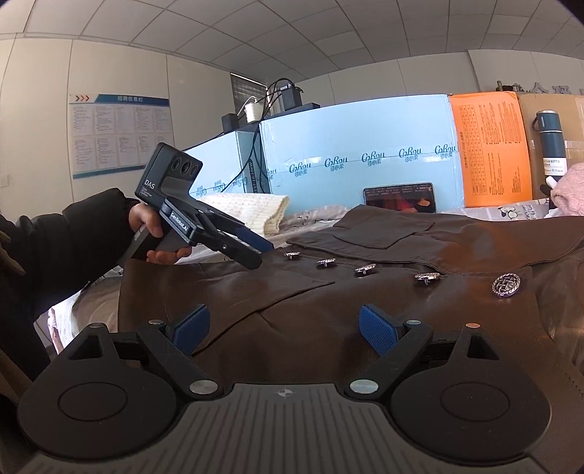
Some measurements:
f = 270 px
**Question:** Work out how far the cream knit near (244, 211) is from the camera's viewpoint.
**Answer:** ~22.3 inches

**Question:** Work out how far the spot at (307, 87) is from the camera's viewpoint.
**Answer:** ~159.9 inches

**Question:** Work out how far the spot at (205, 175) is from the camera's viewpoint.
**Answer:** ~31.0 inches

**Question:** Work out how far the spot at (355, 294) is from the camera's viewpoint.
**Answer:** ~6.9 inches

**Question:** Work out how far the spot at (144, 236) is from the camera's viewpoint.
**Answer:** ~12.7 inches

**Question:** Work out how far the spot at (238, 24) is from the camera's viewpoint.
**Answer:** ~84.5 inches

